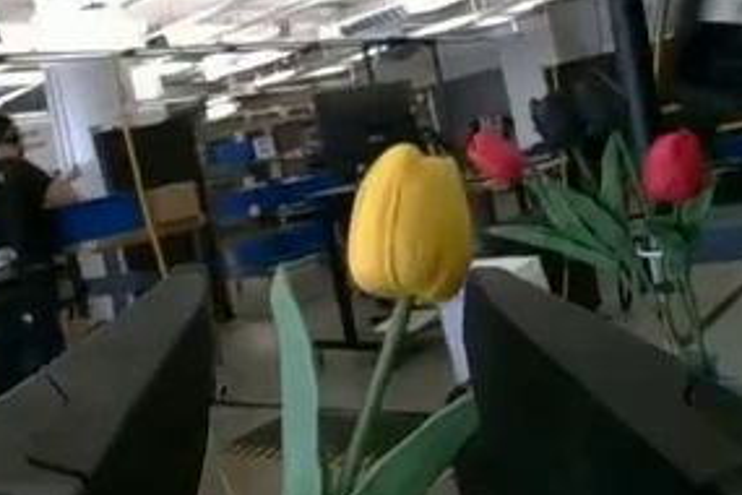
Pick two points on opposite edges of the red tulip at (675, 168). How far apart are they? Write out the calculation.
Physical span ≈ 4.3 cm
Opposite edges: (675, 131), (675, 201)
Span in pixels = 201 - 131 = 70 px
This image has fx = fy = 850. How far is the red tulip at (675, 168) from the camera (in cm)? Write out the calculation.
Depth = focal length · physical span / span in pixels = 850 · 4.3 / 70 = 52.2 cm
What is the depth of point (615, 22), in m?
1.179
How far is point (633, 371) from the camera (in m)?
0.074
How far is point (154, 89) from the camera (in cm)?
557.4
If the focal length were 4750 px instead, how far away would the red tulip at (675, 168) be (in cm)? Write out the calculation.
Depth = focal length · physical span / span in pixels = 4750 · 4.3 / 70 = 291.8 cm
